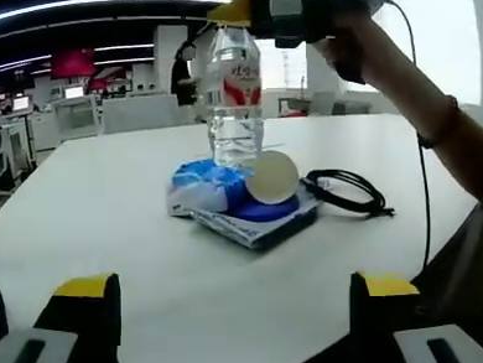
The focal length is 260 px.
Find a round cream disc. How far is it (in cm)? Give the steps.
Position in the image: (274, 175)
Opposite edges: (254, 196), (290, 160)
Size in the image = √((290 - 254)² + (196 - 160)²) = 51 px
Physical size ≈ 6.8 cm
Distance from the camera = focal length · physical size / size in the image = 260 · 6.8 / 51 = 34.7 cm
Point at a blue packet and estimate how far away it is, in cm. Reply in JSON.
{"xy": [209, 187], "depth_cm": 32.0}
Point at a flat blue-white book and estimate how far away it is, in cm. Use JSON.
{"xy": [253, 224], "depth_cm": 29.6}
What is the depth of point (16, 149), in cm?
266.6
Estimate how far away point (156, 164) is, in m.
0.62
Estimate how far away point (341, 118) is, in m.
1.47
